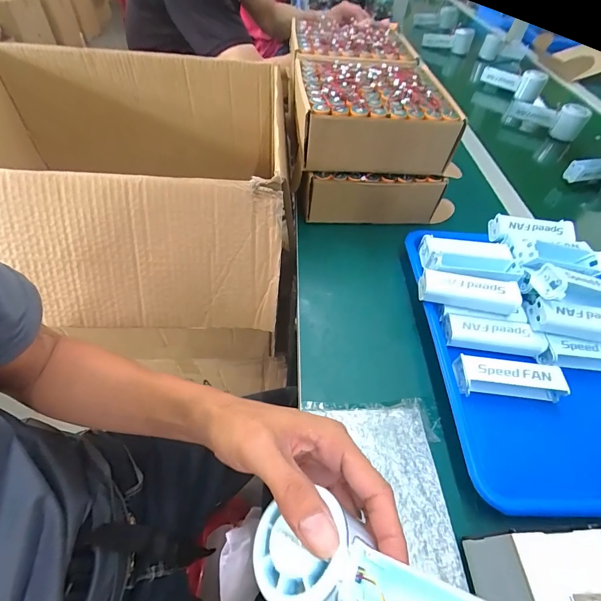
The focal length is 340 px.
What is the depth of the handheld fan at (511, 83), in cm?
84.7
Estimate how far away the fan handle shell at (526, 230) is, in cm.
44.9
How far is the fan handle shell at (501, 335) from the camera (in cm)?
37.4
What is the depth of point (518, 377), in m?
0.331
